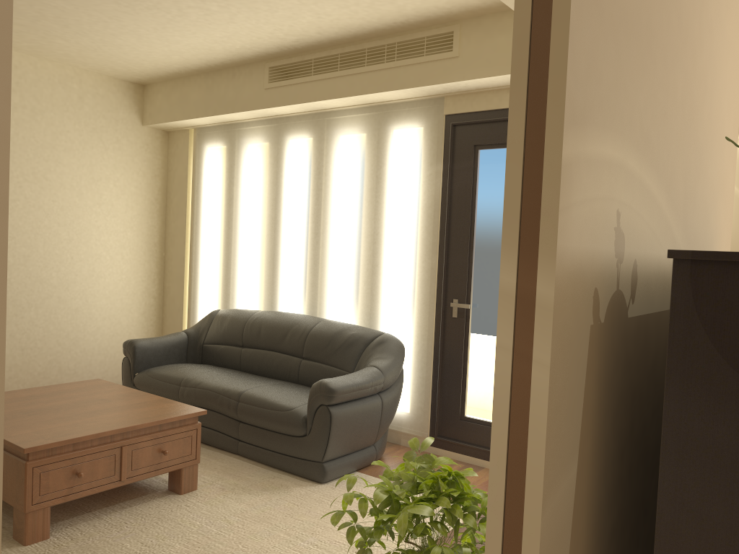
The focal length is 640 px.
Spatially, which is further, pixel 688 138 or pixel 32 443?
pixel 32 443

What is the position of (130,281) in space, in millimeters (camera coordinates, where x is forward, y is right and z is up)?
(6376, -2376, -47)

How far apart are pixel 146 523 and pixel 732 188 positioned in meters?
3.20

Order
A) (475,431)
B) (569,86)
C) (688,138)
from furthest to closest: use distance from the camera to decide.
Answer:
(475,431) → (688,138) → (569,86)

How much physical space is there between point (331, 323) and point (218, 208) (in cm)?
195

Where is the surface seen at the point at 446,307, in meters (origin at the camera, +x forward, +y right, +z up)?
(4.64, 0.56, -0.22)

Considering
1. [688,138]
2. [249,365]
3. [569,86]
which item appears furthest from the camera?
[249,365]

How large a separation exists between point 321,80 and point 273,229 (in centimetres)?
140

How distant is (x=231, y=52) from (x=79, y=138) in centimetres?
180

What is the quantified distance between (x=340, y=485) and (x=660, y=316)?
2653mm

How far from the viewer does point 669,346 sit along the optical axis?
1275 millimetres

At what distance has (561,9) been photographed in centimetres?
115

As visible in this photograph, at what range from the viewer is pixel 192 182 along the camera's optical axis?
6.37m

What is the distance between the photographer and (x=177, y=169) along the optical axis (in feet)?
21.4

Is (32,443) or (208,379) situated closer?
(32,443)

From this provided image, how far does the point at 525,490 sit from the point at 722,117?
1.87m

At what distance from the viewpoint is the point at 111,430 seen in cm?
330

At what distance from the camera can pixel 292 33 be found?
461 centimetres

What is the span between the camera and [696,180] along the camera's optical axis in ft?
6.87

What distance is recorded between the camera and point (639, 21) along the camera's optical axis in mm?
1478

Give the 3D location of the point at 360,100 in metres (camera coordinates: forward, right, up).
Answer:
(4.87, -0.07, 1.34)

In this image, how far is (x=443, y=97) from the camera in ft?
15.1

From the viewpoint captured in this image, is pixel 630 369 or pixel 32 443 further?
pixel 32 443
